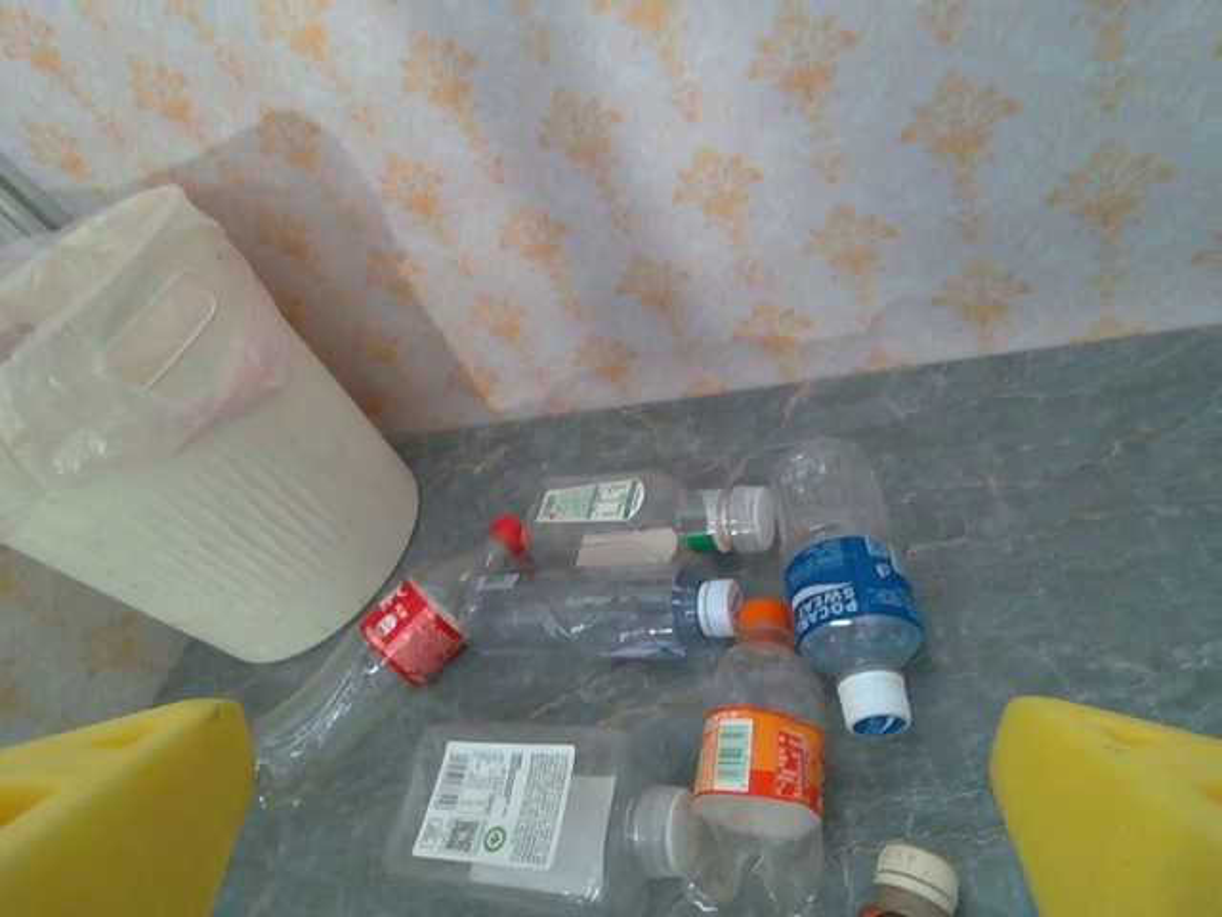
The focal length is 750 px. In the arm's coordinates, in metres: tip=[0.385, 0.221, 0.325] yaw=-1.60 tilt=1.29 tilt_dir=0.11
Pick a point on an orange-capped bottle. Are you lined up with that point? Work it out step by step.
Orange-capped bottle: at (757, 793)
Spot straight below the gripper: below the picture
Offset right in the picture ~ -0.051 m
Offset up in the picture ~ 0.089 m
Picture right, in the arm's axes = (cos(yaw), sin(yaw)) = (cos(-1.60), sin(-1.60)) = (-0.029, -1.000)
Picture up, in the arm's axes = (-sin(yaw), cos(yaw)) = (1.000, -0.029)
Move = offset right * picture right + offset up * picture up = -0.051 * (-0.029, -1.000) + 0.089 * (1.000, -0.029) = (0.090, 0.048) m
Target = tip + move = (0.385, 0.221) + (0.090, 0.048) = (0.475, 0.269) m
Distance to move = sqrt(0.090**2 + 0.048**2) = 0.102 m
Lined up (within 0.02 m)? 0.102 >= 0.02, so no
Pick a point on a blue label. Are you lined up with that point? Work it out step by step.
Blue label: at (846, 577)
Spot straight below the gripper: below the picture
Offset right in the picture ~ 0.012 m
Offset up in the picture ~ 0.178 m
Picture right, in the arm's axes = (cos(yaw), sin(yaw)) = (cos(-1.60), sin(-1.60)) = (-0.029, -1.000)
Picture up, in the arm's axes = (-sin(yaw), cos(yaw)) = (1.000, -0.029)
Move = offset right * picture right + offset up * picture up = 0.012 * (-0.029, -1.000) + 0.178 * (1.000, -0.029) = (0.178, -0.017) m
Target = tip + move = (0.385, 0.221) + (0.178, -0.017) = (0.563, 0.204) m
Distance to move = sqrt(0.178**2 + (-0.017)**2) = 0.179 m
Lined up (within 0.02 m)? 0.179 >= 0.02, so no
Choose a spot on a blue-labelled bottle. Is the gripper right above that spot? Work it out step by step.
Blue-labelled bottle: at (860, 629)
Spot straight below the gripper: below the picture
Offset right in the picture ~ 0.010 m
Offset up in the picture ~ 0.154 m
Picture right, in the arm's axes = (cos(yaw), sin(yaw)) = (cos(-1.60), sin(-1.60)) = (-0.029, -1.000)
Picture up, in the arm's axes = (-sin(yaw), cos(yaw)) = (1.000, -0.029)
Move = offset right * picture right + offset up * picture up = 0.010 * (-0.029, -1.000) + 0.154 * (1.000, -0.029) = (0.154, -0.014) m
Target = tip + move = (0.385, 0.221) + (0.154, -0.014) = (0.539, 0.207) m
Distance to move = sqrt(0.154**2 + (-0.014)**2) = 0.155 m
Lined up (within 0.02 m)? 0.155 >= 0.02, so no
